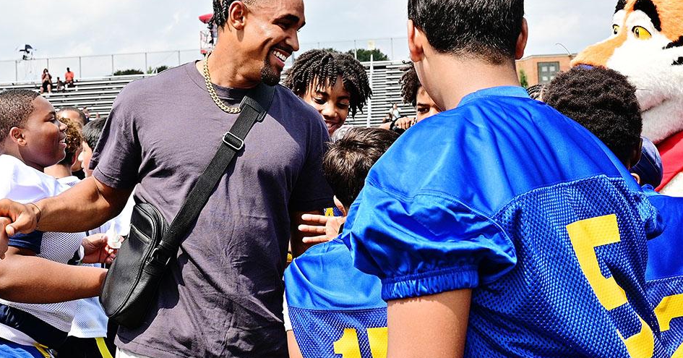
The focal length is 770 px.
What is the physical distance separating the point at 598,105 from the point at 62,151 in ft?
8.56

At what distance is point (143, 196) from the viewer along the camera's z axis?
2514mm

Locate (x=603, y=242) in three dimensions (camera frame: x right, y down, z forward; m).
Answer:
(0.45, 0.11, 1.34)

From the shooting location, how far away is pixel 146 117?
97.5 inches

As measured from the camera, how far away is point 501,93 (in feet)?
4.54

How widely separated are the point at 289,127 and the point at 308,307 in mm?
844

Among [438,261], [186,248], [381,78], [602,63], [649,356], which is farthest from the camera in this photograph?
[381,78]

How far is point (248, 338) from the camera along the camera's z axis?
242 centimetres

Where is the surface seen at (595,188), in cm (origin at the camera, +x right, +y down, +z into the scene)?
(45, 2, 136)

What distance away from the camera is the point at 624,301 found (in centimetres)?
136

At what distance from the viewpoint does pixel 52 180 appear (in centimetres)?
319

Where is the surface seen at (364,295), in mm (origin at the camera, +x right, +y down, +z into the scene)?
(53, 269, 1785)

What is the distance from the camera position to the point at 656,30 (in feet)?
13.3

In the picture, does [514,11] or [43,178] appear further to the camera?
[43,178]

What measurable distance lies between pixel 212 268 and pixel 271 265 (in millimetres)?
195

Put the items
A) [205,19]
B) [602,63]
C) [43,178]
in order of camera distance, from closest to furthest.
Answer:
[43,178]
[602,63]
[205,19]

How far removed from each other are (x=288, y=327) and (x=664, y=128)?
2.73 meters

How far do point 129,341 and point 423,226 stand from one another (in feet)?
5.12

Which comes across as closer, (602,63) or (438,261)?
(438,261)

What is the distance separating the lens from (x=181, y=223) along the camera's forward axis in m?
2.38

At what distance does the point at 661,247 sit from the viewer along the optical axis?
1756 mm

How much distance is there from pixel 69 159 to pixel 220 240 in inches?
99.9

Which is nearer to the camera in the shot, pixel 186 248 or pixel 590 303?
pixel 590 303
